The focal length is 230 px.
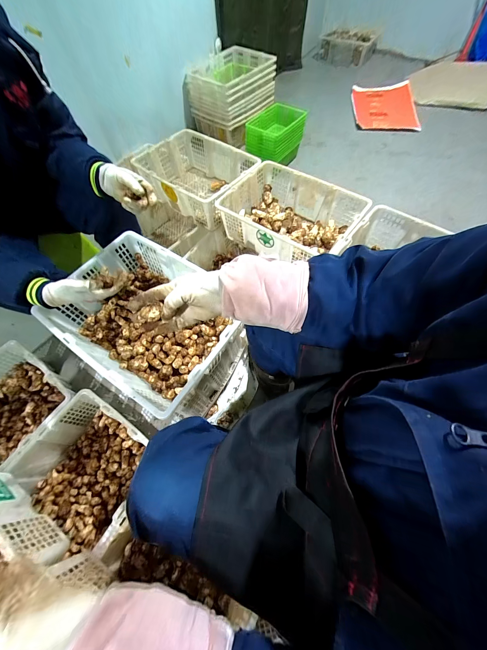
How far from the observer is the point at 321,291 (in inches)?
13.00

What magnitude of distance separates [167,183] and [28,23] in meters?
0.787

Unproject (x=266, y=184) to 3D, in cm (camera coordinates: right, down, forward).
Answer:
(10.3, -62.8, 104.9)

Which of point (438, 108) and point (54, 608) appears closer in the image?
point (54, 608)

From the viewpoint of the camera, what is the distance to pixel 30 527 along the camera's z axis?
526 millimetres

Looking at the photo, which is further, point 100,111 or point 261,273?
point 100,111

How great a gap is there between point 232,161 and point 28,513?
57.10 inches

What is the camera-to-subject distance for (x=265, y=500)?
328 mm

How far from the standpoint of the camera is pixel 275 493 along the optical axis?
1.108ft

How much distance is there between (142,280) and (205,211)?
439 mm

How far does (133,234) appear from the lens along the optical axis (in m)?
0.716

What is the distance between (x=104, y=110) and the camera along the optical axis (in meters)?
1.214

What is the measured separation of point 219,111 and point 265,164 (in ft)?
3.239

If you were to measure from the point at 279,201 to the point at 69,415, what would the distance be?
3.817ft

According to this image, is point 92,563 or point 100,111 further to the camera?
point 100,111

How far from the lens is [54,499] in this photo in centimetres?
72.3

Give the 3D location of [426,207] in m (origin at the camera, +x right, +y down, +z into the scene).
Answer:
(1.153, -0.738, 1.476)

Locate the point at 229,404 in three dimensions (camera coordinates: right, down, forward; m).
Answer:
(-0.051, 0.289, 0.849)

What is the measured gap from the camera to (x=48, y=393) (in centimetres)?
80.9

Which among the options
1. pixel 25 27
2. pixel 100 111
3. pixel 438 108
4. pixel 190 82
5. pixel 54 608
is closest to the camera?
pixel 54 608

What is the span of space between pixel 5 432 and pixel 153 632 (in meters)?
0.893

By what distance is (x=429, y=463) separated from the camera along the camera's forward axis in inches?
4.90

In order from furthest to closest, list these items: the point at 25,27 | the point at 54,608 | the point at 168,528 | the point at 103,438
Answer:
the point at 25,27, the point at 103,438, the point at 168,528, the point at 54,608
